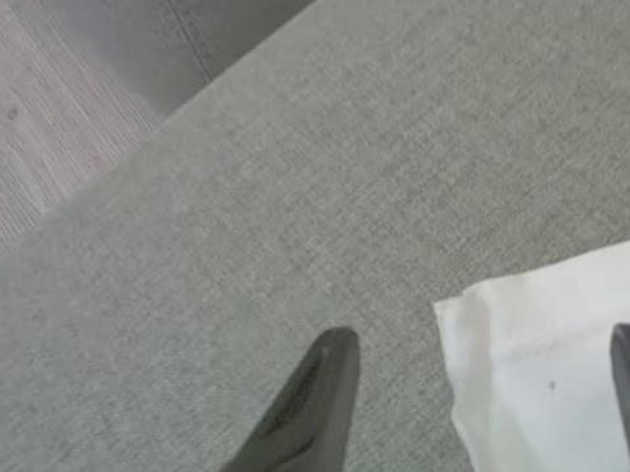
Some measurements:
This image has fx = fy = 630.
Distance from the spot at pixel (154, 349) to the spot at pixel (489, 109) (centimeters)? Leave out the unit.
10
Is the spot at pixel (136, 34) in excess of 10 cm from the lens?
yes
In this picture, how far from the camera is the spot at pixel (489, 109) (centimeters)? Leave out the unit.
15
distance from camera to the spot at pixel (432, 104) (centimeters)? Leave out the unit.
15
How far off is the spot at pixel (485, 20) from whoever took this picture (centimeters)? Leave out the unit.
16
